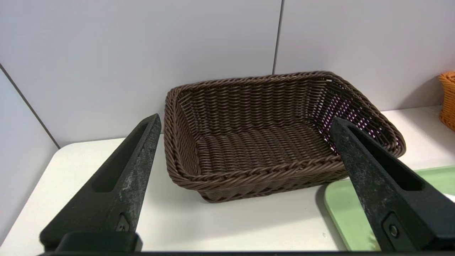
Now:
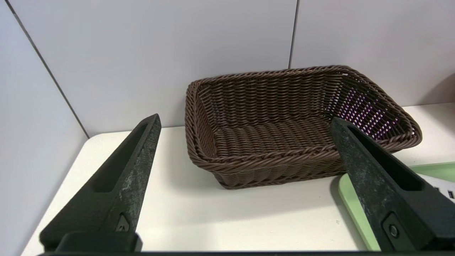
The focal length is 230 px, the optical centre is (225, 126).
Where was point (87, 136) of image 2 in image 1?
[57, 146]
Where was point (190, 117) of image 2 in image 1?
[169, 128]
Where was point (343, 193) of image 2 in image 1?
[329, 204]
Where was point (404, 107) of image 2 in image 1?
[386, 113]
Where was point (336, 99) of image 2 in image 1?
[320, 105]
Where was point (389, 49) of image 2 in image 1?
[372, 55]
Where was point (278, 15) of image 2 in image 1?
[261, 19]
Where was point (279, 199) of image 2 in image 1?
[265, 212]
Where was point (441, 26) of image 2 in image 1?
[420, 33]
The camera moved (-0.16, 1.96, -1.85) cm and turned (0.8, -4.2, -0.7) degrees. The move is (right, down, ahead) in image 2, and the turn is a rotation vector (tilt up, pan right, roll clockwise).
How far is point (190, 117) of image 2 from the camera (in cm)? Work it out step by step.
Match in image 1: (169, 128)
Lens distortion: small
Corrected for the turn = (169, 128) rotated by (-0.8, 4.2, 0.7) degrees = (187, 131)
Parallax in y = 131 − 117 = 14 px
Pixels from centre = 131 − 126 = 5 px
Depth = (focal length × move down − pixels from centre × move ahead) / parallax = (230 × 1.96 − 5 × (-1.85)) / 14 = (450.8 − (-9.25)) / 14 = 460.05 / 14 = 32.9 cm
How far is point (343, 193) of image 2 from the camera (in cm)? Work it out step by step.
Match in image 1: (329, 204)
Lens distortion: small
Corrected for the turn = (329, 204) rotated by (-0.8, 4.2, 0.7) degrees = (350, 212)
Parallax in y = 212 − 193 = 19 px
Pixels from centre = 212 − 126 = 86 px
Depth = (focal length × move down − pixels from centre × move ahead) / parallax = (230 × 1.96 − 86 × (-1.85)) / 19 = (450.8 − (-159.1)) / 19 = 609.9 / 19 = 32.1 cm
